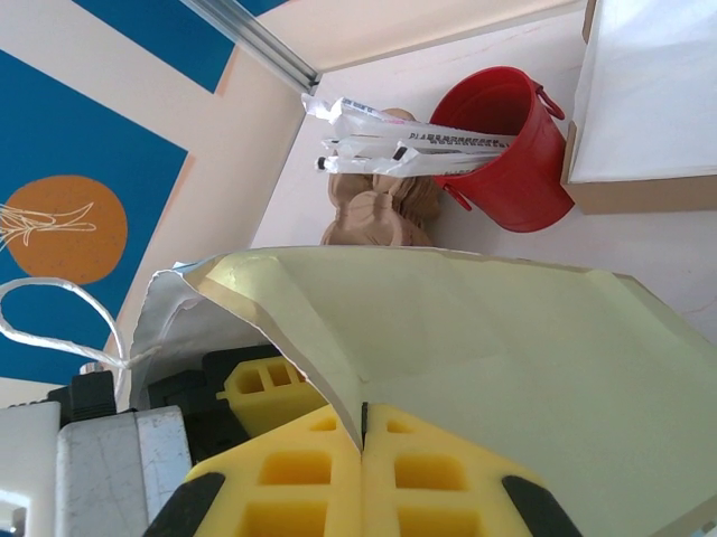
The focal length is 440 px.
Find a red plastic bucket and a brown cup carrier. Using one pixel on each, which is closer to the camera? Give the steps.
Red plastic bucket: pixel (519, 190), depth ≈ 34.5 cm
Brown cup carrier: pixel (382, 209), depth ≈ 42.1 cm
Depths: 34.5 < 42.1
Answer: red plastic bucket
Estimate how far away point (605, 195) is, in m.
0.335
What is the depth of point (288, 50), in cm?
78.9
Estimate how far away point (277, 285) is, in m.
0.104
